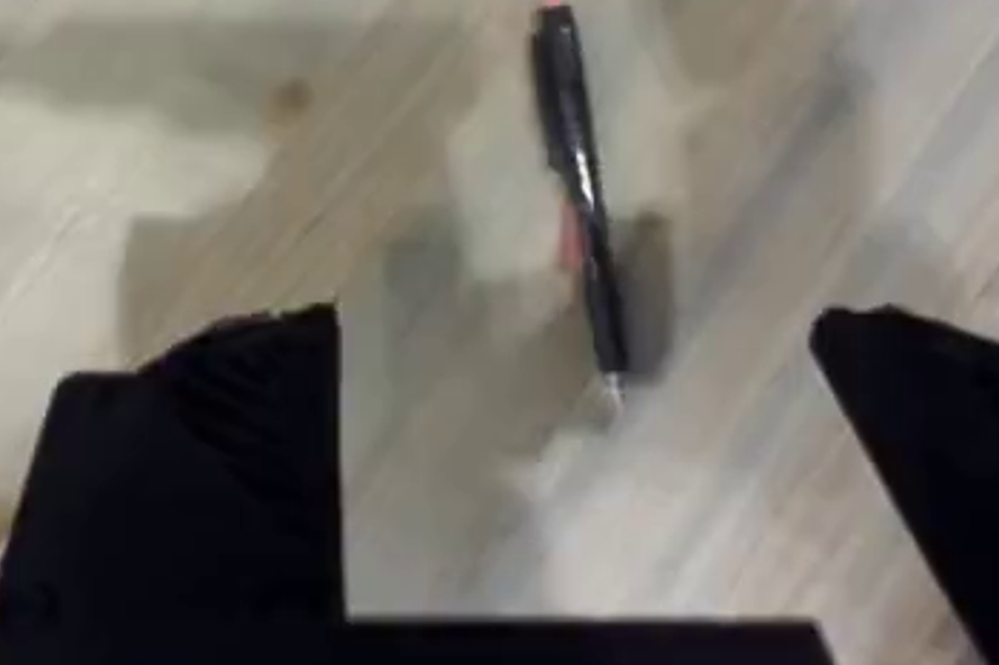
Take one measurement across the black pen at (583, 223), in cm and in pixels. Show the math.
Real span: about 13.6 cm
Opposite edges: (547, 1), (610, 390)
Span in the image = sqrt((610 - 547)^2 + (390 - 1)^2) = 394 px
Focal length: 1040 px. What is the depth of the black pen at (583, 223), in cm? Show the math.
Distance = focal length * real span / span in the image = 1040 * 13.6 / 394 = 35.9 cm
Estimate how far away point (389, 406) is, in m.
0.357
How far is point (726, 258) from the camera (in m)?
0.373
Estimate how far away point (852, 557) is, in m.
0.385
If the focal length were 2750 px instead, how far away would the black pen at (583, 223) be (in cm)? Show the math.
Distance = focal length * real span / span in the image = 2750 * 13.6 / 394 = 94.9 cm
